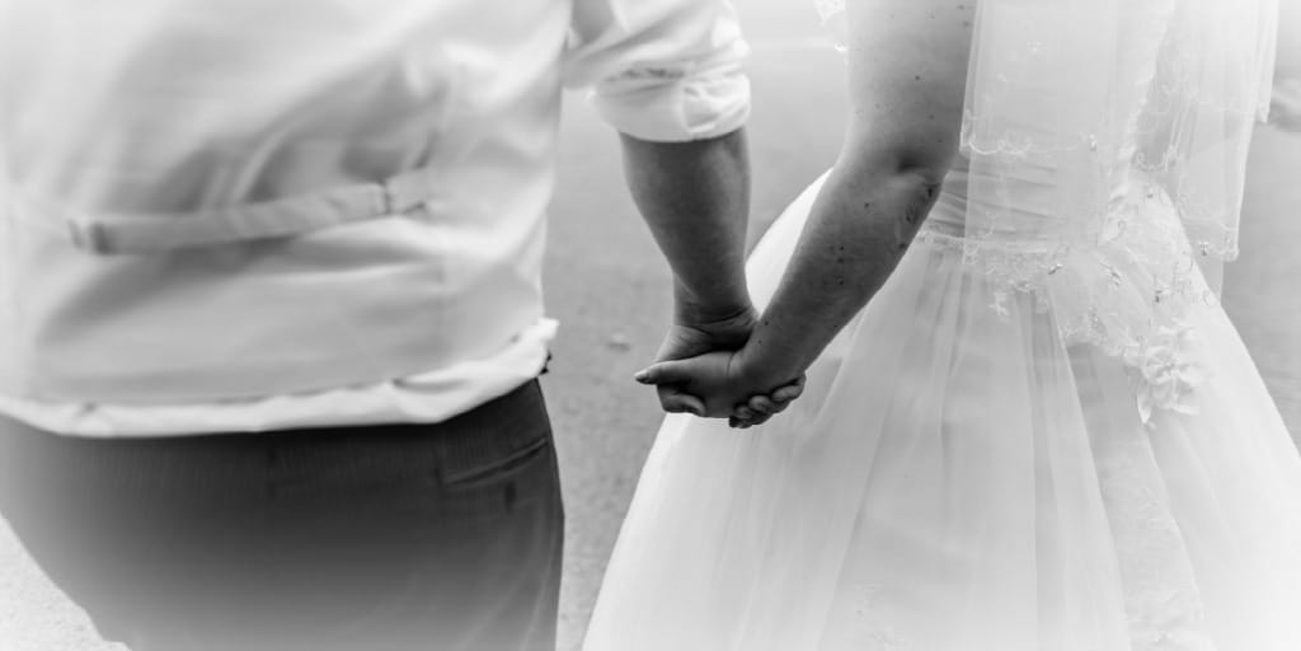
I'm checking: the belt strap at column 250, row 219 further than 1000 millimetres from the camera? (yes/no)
Yes.

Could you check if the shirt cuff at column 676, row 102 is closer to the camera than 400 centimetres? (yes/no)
Yes.

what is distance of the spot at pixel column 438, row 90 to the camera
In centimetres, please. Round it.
155 centimetres.

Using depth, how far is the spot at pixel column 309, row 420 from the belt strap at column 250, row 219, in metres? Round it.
0.17 metres.

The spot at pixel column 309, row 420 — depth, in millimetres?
1592 millimetres.

